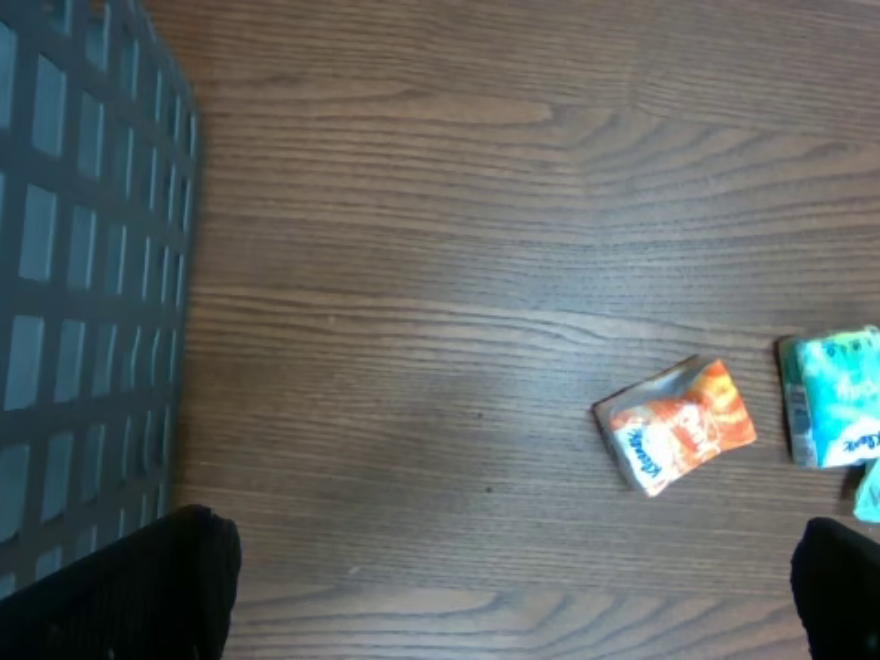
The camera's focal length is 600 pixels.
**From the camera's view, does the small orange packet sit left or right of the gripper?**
right

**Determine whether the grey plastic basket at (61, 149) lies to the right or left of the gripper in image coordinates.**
left

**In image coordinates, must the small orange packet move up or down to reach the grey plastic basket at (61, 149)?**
up

